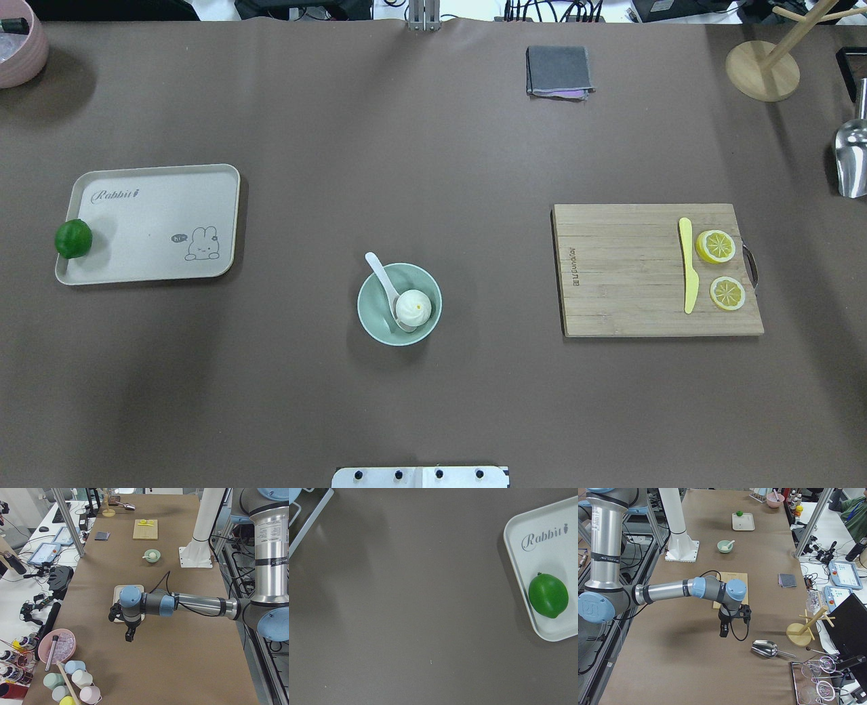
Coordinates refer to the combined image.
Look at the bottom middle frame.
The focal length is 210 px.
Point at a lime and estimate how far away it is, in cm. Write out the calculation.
Position in the image: (548, 595)
Opposite edges: (536, 612), (558, 579)
Span in the image = √((558 - 536)² + (612 - 579)²) = 40 px
Real span ≈ 5.9 cm
Distance = focal length × real span / span in the image = 210 × 5.9 / 40 = 31.0 cm
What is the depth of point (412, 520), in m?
0.364
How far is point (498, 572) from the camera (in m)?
0.363
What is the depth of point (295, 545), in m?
0.361
